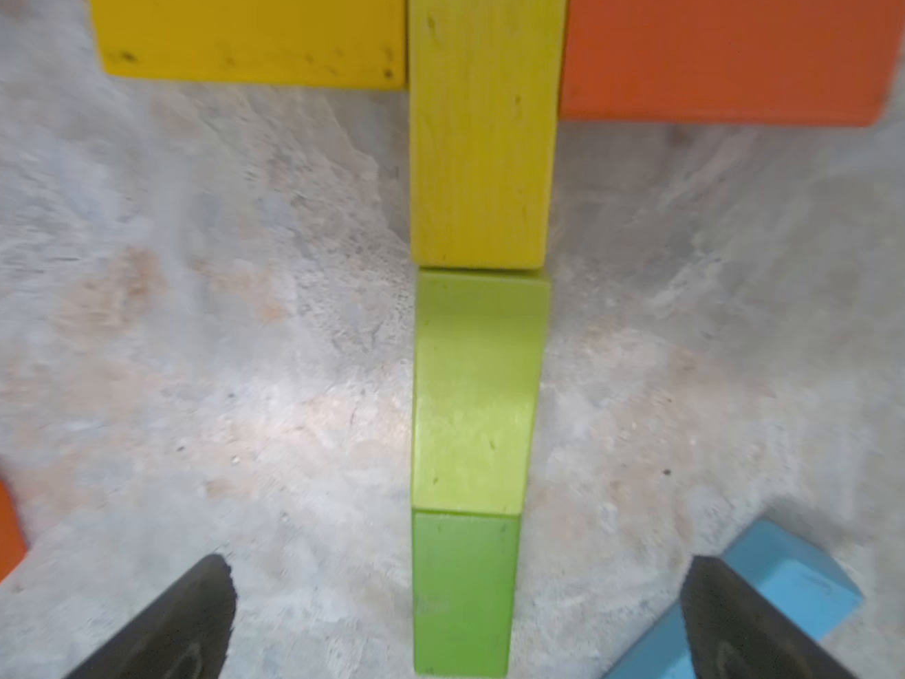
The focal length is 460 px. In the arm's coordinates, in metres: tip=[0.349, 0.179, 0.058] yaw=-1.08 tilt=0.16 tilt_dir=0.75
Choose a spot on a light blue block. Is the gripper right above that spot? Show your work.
Light blue block: at (791, 572)
Spot straight below the gripper: (465, 487)
Error right in the picture ≈ 0.090 m
Error up in the picture ≈ -0.023 m
Picture right, in the arm's axes = (cos(yaw), sin(yaw)) = (cos(-1.08), sin(-1.08)) = (0.471, -0.882)
Picture up, in the arm's axes = (-sin(yaw), cos(yaw)) = (0.882, 0.471)
Move = error right · picture right + error up · picture up = 0.090 · (0.471, -0.882) + (-0.023) · (0.882, 0.471) = (0.022, -0.090) m
Target = tip + move = (0.349, 0.179) + (0.022, -0.090) = (0.371, 0.089) m
Distance to move = √(0.022² + (-0.090)²) = 0.093 m
Lined up (within 0.02 m)? 0.093 ≥ 0.02, so no
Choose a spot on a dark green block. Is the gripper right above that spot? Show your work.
Dark green block: at (466, 549)
Spot straight below the gripper: (465, 487)
Error right in the picture ≈ 0.001 m
Error up in the picture ≈ -0.020 m
Picture right, in the arm's axes = (cos(yaw), sin(yaw)) = (cos(-1.08), sin(-1.08)) = (0.471, -0.882)
Picture up, in the arm's axes = (-sin(yaw), cos(yaw)) = (0.882, 0.471)
Move = error right · picture right + error up · picture up = 0.001 · (0.471, -0.882) + (-0.020) · (0.882, 0.471) = (-0.017, -0.010) m
Target = tip + move = (0.349, 0.179) + (-0.017, -0.010) = (0.332, 0.169) m
Distance to move = √((-0.017)² + (-0.010)²) = 0.01972 m
Lined up (within 0.02 m)? 0.01972 < 0.02, so yes
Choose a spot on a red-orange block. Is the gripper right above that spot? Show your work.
Red-orange block: at (732, 24)
Spot straight below the gripper: (465, 487)
Error right in the picture ≈ 0.047 m
Error up in the picture ≈ 0.099 m
Picture right, in the arm's axes = (cos(yaw), sin(yaw)) = (cos(-1.08), sin(-1.08)) = (0.471, -0.882)
Picture up, in the arm's axes = (-sin(yaw), cos(yaw)) = (0.882, 0.471)
Move = error right · picture right + error up · picture up = 0.047 · (0.471, -0.882) + 0.099 · (0.882, 0.471) = (0.109, 0.005) m
Target = tip + move = (0.349, 0.179) + (0.109, 0.005) = (0.458, 0.184) m
Distance to move = √(0.109² + 0.005²) = 0.109 m
Lined up (within 0.02 m)? 0.109 ≥ 0.02, so no
